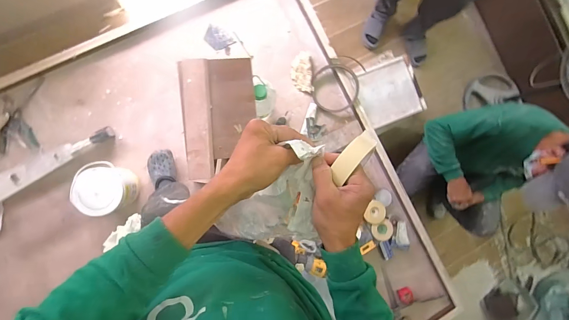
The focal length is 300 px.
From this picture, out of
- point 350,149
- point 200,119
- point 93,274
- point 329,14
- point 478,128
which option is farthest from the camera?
point 329,14

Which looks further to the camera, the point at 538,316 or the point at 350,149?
the point at 538,316

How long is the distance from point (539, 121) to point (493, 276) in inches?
53.58

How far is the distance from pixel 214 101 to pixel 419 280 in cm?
128.7

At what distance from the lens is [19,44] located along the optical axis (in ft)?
5.091

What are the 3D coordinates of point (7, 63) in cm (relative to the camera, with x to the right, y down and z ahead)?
(-144.9, -50.2, 157.5)

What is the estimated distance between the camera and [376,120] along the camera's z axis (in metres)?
1.513

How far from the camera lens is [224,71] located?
1.028m

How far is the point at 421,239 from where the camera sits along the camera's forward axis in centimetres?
149.7

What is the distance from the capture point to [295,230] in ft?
1.280

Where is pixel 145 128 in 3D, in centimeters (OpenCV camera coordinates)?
(-61.9, -14.0, 133.7)

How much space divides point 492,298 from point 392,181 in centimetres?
130.6

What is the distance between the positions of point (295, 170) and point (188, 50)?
3.835ft

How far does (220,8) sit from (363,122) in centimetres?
83.5

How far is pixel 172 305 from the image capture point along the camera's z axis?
343mm

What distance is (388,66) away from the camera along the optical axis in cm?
149.3

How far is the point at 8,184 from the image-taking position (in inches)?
31.62

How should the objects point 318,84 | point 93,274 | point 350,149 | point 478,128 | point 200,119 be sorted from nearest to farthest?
point 93,274 → point 350,149 → point 200,119 → point 478,128 → point 318,84

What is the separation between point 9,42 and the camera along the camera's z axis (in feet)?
4.986

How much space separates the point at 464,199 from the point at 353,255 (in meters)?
1.176

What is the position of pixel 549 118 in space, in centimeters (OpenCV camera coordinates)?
(88.9, -13.9, 100.9)

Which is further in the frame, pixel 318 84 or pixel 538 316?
pixel 538 316

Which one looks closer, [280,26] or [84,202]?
[84,202]
